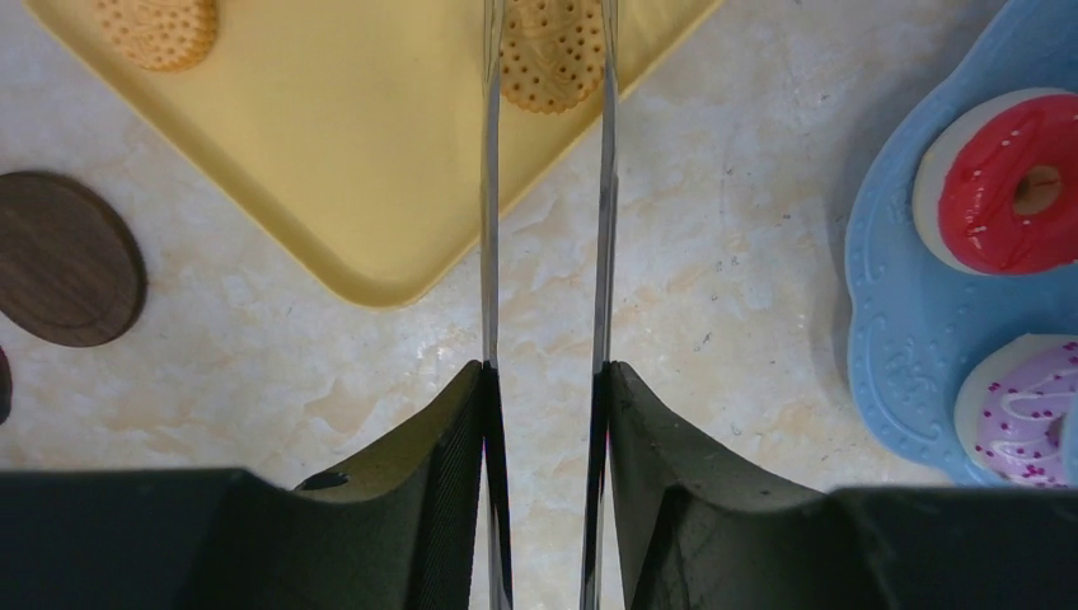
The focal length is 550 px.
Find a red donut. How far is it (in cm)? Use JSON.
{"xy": [1011, 184], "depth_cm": 18.9}
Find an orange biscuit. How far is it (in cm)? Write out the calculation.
Location: (551, 51)
Endpoints: (501, 61), (603, 61)
Span in the image = 603 − 501 = 102 px
True span ≈ 3.8 cm
Depth = focal length × true span / span in the image = 550 × 3.8 / 102 = 20.5 cm
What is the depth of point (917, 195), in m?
0.211
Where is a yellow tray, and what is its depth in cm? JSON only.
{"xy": [356, 153], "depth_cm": 24.2}
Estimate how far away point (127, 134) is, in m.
0.251
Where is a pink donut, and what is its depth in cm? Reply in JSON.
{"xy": [1023, 407], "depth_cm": 21.7}
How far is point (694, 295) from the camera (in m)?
0.252
